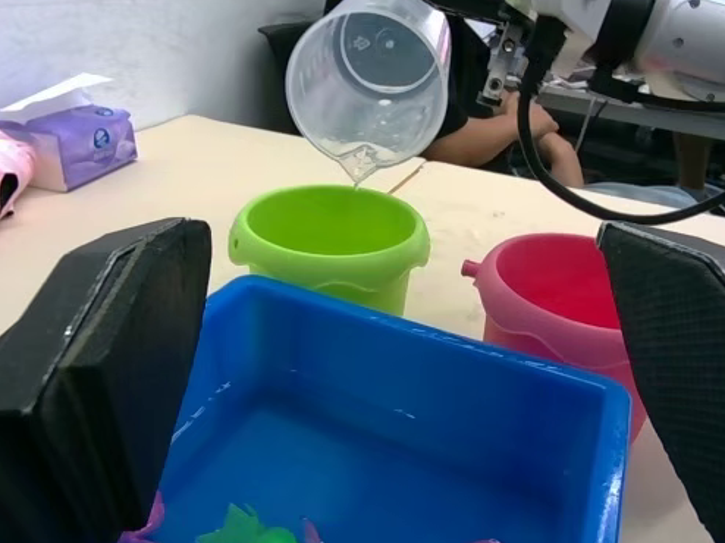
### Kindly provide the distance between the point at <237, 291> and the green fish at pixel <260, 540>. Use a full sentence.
The vector from the point at <237, 291> to the green fish at pixel <260, 540> has a length of 0.114 metres.

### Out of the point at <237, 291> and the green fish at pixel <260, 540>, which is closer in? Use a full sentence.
Looking at the point at <237, 291> and the green fish at pixel <260, 540>, the camera sits closer to the green fish at pixel <260, 540>.

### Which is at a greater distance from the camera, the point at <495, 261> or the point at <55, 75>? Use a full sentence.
Ranking the point at <495, 261> and the point at <55, 75> by depth, the farther comes out as the point at <55, 75>.

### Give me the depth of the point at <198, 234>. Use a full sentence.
The camera sees the point at <198, 234> at a depth of 0.092 metres.

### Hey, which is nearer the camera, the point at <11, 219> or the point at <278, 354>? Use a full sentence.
Between the point at <278, 354> and the point at <11, 219>, the nearer to the camera turns out to be the point at <278, 354>.

